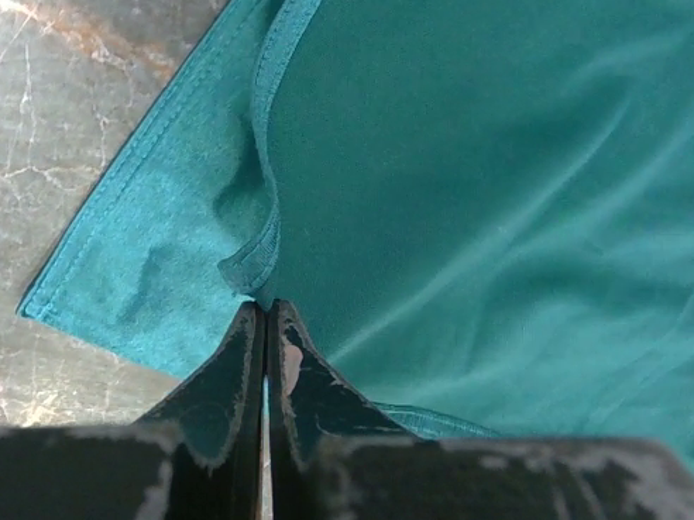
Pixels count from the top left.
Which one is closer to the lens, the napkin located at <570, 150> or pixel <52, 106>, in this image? Should be pixel <52, 106>.
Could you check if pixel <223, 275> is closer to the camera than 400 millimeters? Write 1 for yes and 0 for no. 1
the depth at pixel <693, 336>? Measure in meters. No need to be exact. Its depth is about 0.27 meters.
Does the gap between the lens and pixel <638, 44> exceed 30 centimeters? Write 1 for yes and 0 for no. 0
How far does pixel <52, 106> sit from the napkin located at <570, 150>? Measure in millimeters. They're about 159 millimeters apart.
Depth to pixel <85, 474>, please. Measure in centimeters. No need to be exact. About 3 centimeters from the camera.
